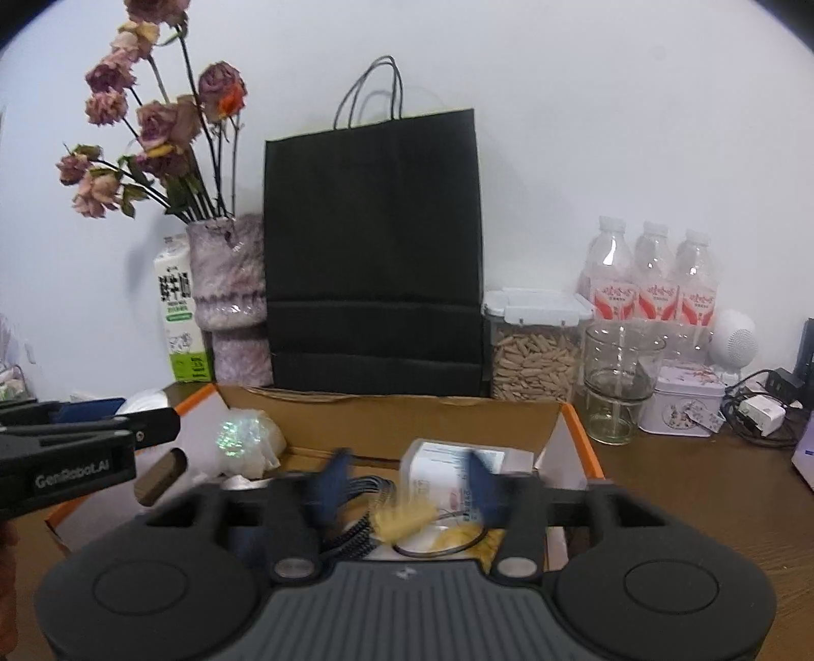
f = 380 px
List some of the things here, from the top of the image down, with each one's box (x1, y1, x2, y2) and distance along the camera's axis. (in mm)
1. black paper bag: [264, 56, 483, 395], 386 mm
2. clear plastic container: [578, 217, 637, 320], 389 mm
3. plastic water bottle: [633, 222, 679, 322], 382 mm
4. plastic water bottle: [672, 230, 719, 362], 365 mm
5. milk carton: [154, 234, 214, 382], 526 mm
6. clear food storage jar: [484, 288, 593, 402], 377 mm
7. glass cup: [583, 321, 665, 445], 362 mm
8. white tin box: [639, 363, 725, 437], 329 mm
9. cardboard box: [48, 385, 603, 549], 329 mm

